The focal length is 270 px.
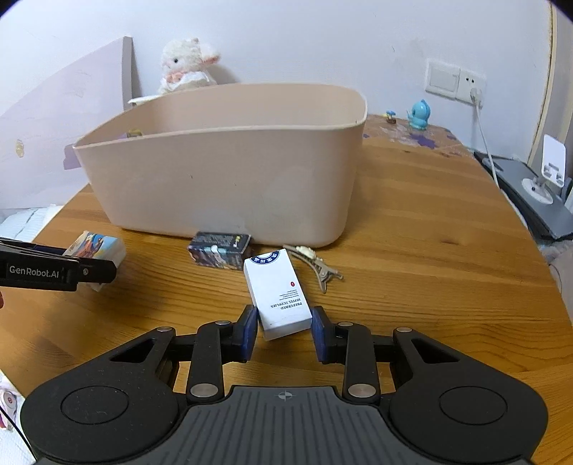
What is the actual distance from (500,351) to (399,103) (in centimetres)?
60.6

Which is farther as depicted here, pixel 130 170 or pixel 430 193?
pixel 430 193

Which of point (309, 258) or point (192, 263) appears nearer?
point (309, 258)

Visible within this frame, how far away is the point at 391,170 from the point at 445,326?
25.4cm

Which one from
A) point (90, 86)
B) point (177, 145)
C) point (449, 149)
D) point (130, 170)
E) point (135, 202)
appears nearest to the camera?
point (177, 145)

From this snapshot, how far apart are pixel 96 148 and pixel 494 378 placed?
28.9cm

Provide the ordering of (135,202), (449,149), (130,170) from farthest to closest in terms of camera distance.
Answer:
(449,149) → (135,202) → (130,170)

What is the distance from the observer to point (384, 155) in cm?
39.6

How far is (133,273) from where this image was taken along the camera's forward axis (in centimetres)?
23.0

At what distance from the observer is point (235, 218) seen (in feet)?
0.710

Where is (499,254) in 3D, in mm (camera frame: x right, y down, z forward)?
(242, 3, 231)

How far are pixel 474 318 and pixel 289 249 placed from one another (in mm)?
174

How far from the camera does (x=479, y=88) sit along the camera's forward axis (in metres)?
0.445

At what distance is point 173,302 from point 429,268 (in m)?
0.231

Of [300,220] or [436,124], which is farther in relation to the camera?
[436,124]

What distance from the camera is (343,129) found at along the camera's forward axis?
0.154 meters

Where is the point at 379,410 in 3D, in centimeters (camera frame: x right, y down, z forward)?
(2.1, 3.6, 5.0)

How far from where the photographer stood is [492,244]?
24.4cm

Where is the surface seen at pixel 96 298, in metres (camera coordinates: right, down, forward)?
(-0.183, 0.045, 0.209)

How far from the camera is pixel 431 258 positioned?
0.233 meters

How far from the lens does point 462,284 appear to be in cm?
20.8

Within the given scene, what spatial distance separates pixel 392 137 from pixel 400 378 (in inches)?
19.69

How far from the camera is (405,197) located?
1.008 ft
